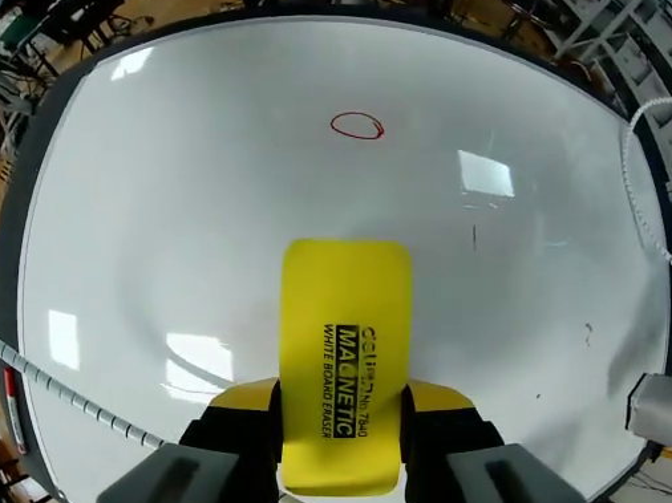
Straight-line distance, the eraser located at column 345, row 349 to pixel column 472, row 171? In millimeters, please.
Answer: 173mm
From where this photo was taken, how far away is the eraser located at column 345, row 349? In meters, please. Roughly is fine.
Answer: 0.09m
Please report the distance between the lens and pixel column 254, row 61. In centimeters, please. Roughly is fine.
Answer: 21cm
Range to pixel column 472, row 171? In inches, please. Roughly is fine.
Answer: 8in
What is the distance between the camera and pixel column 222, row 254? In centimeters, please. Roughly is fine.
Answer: 17cm
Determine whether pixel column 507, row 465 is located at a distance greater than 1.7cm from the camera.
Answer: yes
